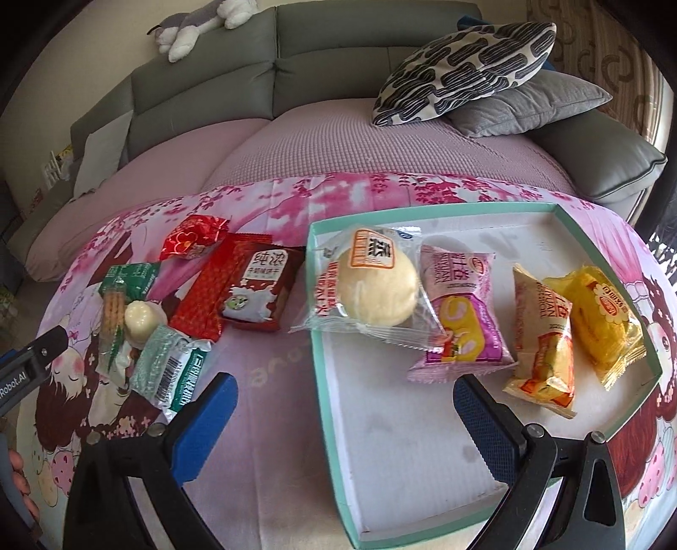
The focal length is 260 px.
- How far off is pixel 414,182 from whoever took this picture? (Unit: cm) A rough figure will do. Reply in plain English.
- From the lens, pixel 414,182 is about 28 centimetres away.
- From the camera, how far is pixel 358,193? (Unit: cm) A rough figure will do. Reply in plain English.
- The depth of pixel 358,193 is 27 centimetres.
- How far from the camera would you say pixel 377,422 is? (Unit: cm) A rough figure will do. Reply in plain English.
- Pixel 377,422 lies at roughly 14 centimetres from the camera.
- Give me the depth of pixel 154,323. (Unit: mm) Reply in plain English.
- The camera sees pixel 154,323 at a depth of 177 millimetres.
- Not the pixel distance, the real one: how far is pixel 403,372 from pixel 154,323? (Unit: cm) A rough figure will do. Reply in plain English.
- Going straight from pixel 403,372 to pixel 154,323 covers 20 centimetres.
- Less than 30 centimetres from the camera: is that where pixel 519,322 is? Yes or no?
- yes
